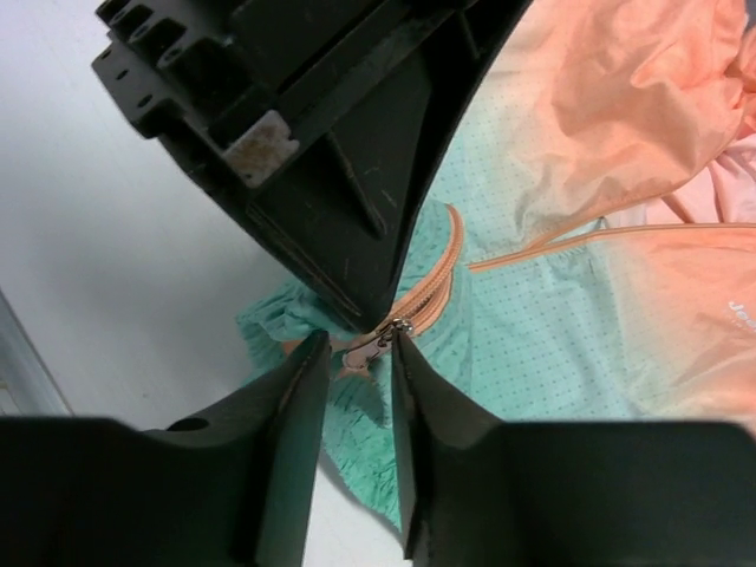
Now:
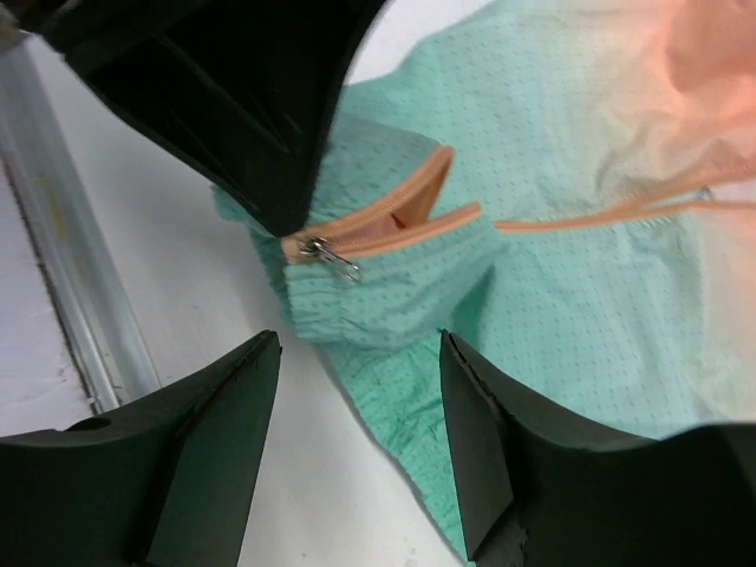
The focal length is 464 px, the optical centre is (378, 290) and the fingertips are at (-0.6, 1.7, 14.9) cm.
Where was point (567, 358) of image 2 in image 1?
[519, 385]
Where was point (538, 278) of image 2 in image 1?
[483, 315]
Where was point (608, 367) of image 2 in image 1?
[555, 388]
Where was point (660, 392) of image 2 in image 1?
[600, 402]
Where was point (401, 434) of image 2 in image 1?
[380, 488]
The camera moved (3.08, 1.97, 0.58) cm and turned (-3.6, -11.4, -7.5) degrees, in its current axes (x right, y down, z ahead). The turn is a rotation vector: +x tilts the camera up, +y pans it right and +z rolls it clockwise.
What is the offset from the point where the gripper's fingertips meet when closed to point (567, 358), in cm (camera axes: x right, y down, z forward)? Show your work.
Match in image 1: (519, 385)
Lens distortion: small
Corrected for the turn = (519, 385) rotated by (3.6, 11.4, 7.5) degrees = (612, 387)
Shift in x = 612 − 567 = 45 px
Pixels from centre = 612 − 378 = 234 px
Depth = (focal length × move right − pixels from centre × move ahead) / shift = (464 × 3.08 − 234 × 0.58) / 45 = (1429.12 − 135.72) / 45 = 1293.4 / 45 = 28.7 cm
Right of the camera = (x − centre x) × depth / focal length = (567 − 378) × 28.7 / 464 = 11.7 cm
Down from the camera = (y − centre y) × depth / focal length = (358 − 290) × 28.7 / 464 = 4.2 cm
From the fingertips = (right, down, depth) − fingertips = (11.7, 4.2, 28.7) − (-0.6, 1.7, 14.9) = (12.3, 2.5, 13.8) cm
Between the fingers? no
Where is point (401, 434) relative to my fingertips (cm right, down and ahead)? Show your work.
Match in image 1: (380, 488)
Lens distortion: small
Corrected for the turn = (380, 488) rotated by (3.6, 11.4, 7.5) degrees = (448, 462)
Shift in x = 448 − 401 = 47 px
Pixels from centre = 448 − 378 = 70 px
Depth = (focal length × move right − pixels from centre × move ahead) / shift = (464 × 3.08 − 70 × 0.58) / 47 = (1429.12 − 40.6) / 47 = 1388.52 / 47 = 29.5 cm
Right of the camera = (x − centre x) × depth / focal length = (401 − 378) × 29.5 / 464 = 1.5 cm
Down from the camera = (y − centre y) × depth / focal length = (434 − 290) × 29.5 / 464 = 9.2 cm
From the fingertips = (right, down, depth) − fingertips = (1.5, 9.2, 29.5) − (-0.6, 1.7, 14.9) = (2.1, 7.5, 14.6) cm
Between the fingers? no
